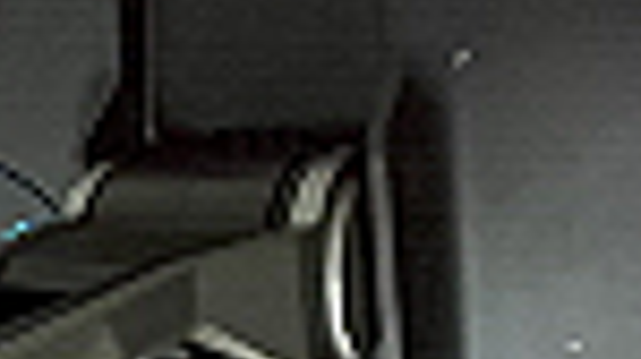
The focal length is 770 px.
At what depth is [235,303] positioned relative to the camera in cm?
35.5

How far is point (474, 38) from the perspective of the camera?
42.7 centimetres

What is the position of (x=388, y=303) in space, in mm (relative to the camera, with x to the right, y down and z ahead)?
(36, 67, 424)

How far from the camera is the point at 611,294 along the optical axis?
42.1 cm

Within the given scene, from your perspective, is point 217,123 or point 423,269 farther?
point 217,123

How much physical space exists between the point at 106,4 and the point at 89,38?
0.093 ft

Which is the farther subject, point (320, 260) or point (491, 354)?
point (491, 354)

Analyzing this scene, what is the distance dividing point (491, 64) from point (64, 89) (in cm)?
30.7

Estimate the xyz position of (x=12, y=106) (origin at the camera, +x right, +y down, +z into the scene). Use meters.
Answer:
(-0.237, -0.056, 0.574)

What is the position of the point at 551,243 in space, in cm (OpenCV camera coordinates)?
(12.2, 3.4, 42.7)

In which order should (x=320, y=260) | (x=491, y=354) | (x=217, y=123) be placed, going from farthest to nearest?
(x=217, y=123), (x=491, y=354), (x=320, y=260)

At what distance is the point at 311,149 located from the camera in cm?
42.5

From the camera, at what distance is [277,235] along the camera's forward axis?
0.38m

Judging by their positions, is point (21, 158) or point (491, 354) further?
point (21, 158)

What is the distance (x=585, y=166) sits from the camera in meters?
0.42

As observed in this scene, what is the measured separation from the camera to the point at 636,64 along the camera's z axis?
408 mm

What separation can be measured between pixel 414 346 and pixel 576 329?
0.09 m

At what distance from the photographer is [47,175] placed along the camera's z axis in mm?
564

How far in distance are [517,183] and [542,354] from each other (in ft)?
0.31

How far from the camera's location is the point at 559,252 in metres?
0.43

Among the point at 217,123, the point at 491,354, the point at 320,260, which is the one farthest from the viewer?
the point at 217,123

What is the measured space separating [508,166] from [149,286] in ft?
0.70

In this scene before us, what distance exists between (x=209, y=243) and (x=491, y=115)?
0.560ft
